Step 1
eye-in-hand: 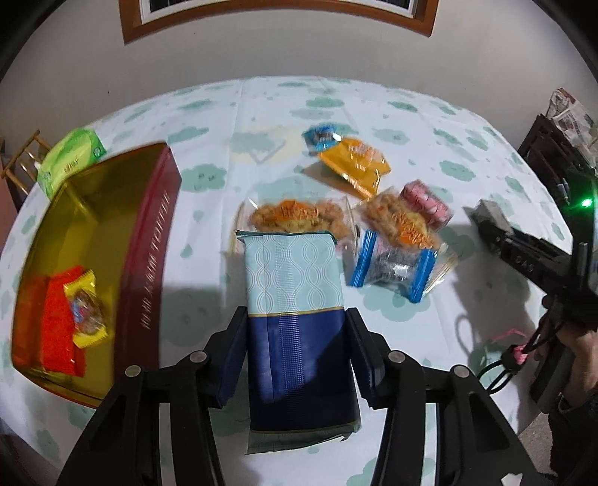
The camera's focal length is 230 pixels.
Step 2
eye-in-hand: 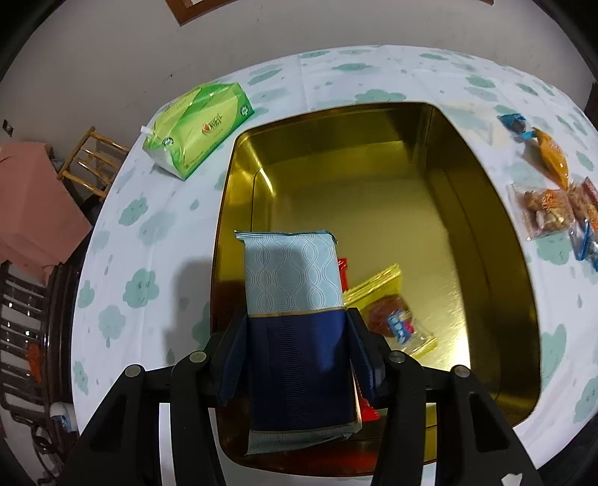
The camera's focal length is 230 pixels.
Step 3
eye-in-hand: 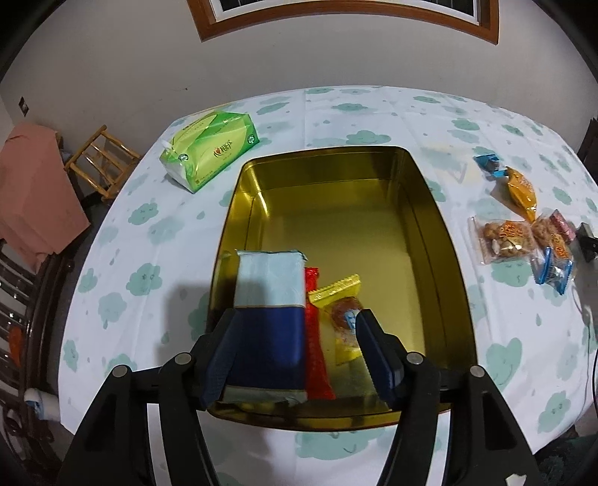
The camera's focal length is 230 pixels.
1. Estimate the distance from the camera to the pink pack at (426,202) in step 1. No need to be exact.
178 millimetres.
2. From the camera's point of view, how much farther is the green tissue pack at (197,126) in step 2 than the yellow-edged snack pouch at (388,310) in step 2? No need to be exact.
104 millimetres.
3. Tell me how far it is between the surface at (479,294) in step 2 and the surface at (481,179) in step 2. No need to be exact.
79 millimetres.
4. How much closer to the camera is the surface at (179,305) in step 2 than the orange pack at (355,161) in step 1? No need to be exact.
27 millimetres.
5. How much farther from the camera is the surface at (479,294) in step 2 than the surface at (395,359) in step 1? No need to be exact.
51 millimetres.
